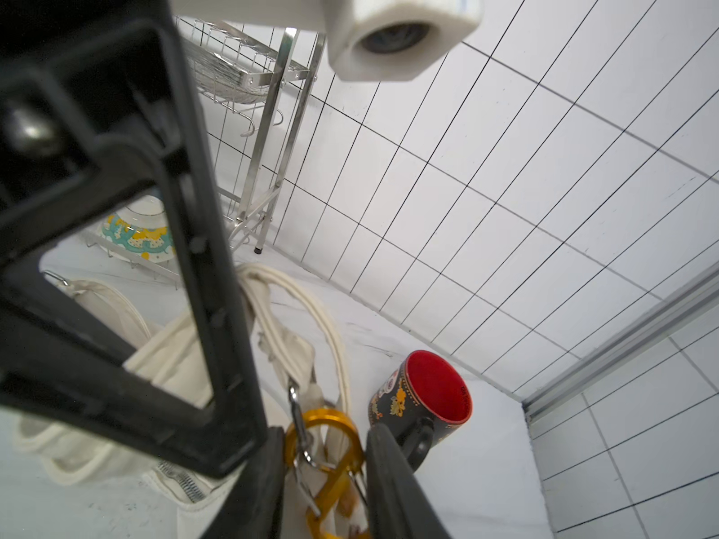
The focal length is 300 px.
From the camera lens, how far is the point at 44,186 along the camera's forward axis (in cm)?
4.6

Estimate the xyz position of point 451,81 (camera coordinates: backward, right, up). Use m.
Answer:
(-0.483, 0.138, 0.270)

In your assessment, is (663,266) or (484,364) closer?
(663,266)

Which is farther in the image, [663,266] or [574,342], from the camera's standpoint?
[574,342]

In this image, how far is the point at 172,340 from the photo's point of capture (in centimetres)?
6.5

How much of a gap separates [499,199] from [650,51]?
227 millimetres

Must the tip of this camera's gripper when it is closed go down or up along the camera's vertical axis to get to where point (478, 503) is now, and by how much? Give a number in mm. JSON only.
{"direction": "down", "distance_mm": 262}

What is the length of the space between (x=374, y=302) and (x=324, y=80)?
0.421 metres

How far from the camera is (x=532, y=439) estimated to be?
2.009 feet

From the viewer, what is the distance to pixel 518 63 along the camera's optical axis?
45.9cm

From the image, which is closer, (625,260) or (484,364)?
(625,260)

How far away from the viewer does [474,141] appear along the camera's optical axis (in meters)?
0.510

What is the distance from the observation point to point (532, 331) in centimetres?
61.1

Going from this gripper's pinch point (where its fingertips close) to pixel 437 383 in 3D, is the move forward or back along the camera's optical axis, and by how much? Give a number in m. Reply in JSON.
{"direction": "forward", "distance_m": 0.372}

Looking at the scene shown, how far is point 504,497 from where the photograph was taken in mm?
484

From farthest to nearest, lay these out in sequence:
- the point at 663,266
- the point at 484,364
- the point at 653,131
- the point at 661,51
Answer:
the point at 484,364 → the point at 663,266 → the point at 653,131 → the point at 661,51

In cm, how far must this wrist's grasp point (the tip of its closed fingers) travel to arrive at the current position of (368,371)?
45.2

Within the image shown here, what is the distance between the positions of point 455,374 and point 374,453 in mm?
410

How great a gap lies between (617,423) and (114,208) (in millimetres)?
774

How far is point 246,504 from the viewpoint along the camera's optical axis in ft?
0.201

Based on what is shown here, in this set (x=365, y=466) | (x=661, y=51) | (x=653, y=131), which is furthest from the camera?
(x=653, y=131)

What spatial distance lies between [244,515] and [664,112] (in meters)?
0.621

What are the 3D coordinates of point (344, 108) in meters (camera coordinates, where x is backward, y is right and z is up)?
(-0.534, -0.030, 0.265)

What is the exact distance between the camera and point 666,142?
0.459 metres

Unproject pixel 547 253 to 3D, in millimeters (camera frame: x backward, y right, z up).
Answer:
(-552, 313, 26)

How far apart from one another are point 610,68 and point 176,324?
0.589m

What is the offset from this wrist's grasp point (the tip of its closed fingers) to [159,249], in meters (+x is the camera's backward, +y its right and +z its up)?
(-0.311, -0.280, 0.078)
